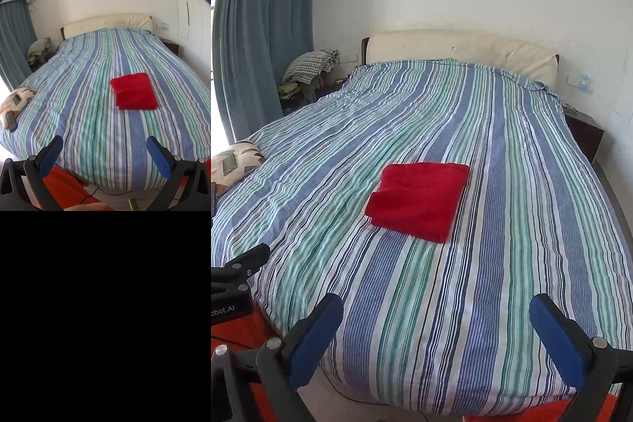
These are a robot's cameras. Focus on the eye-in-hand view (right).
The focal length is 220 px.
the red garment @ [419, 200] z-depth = 494 millimetres
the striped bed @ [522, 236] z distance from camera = 463 millimetres
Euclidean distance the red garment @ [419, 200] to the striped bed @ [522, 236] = 243 millimetres
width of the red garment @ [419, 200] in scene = 206 millimetres
